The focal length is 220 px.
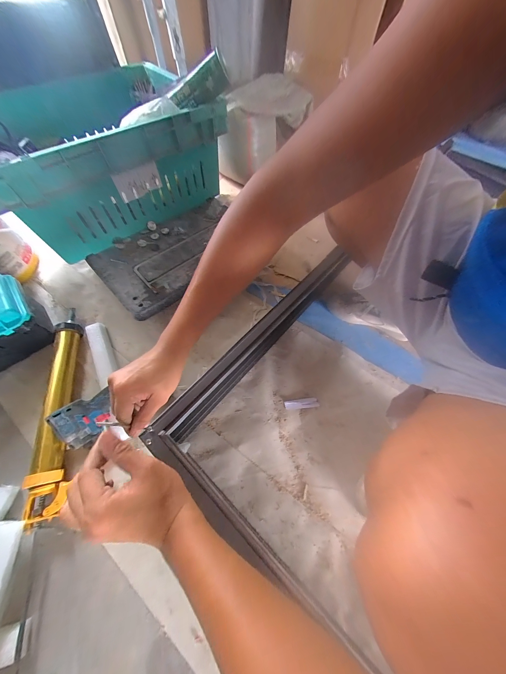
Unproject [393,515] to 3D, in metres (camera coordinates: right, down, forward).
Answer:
(0.095, 0.121, 0.147)

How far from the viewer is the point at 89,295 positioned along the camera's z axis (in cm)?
70.1

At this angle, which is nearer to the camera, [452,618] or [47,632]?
[452,618]

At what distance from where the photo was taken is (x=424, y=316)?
15.52 inches

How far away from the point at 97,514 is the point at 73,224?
2.005 feet

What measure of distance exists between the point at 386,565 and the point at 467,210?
0.445 metres

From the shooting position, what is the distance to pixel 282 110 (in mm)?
787

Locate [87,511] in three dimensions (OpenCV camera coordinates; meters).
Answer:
(-0.168, 0.178, 0.219)

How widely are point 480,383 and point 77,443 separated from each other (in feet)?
2.307

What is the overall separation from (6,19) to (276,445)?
100.2 cm

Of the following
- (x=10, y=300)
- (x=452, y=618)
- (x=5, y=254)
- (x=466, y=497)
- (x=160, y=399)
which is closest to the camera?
(x=452, y=618)

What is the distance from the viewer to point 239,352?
0.463 meters

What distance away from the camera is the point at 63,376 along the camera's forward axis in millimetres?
541

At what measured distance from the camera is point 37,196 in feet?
1.452

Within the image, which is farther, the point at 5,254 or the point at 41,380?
the point at 5,254

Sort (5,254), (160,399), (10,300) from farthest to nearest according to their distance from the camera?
(5,254) > (10,300) > (160,399)

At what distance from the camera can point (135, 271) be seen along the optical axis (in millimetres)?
581

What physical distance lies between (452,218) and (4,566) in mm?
942

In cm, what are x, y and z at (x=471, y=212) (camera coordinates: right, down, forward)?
(32.3, -18.5, 32.0)

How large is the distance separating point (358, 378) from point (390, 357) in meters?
0.126

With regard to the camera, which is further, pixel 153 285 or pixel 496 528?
pixel 153 285

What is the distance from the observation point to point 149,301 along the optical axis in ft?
1.773

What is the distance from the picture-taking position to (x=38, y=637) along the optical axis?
371mm
